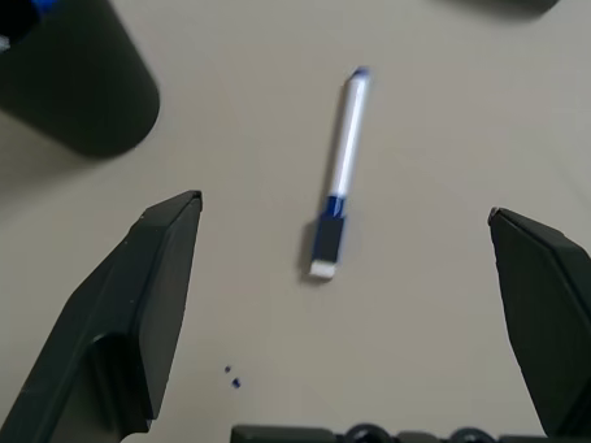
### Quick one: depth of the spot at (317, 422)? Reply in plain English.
Seen from the camera, the spot at (317, 422) lies at a depth of 25.7 centimetres.

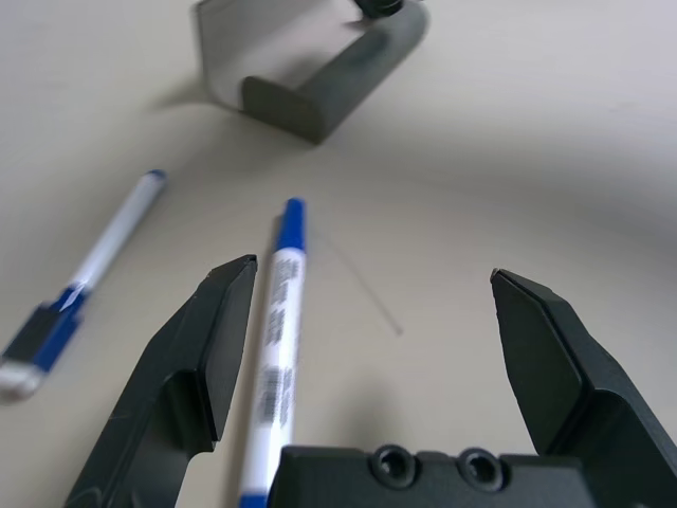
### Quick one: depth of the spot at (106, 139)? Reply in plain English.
Seen from the camera, the spot at (106, 139) lies at a depth of 23.8 centimetres.

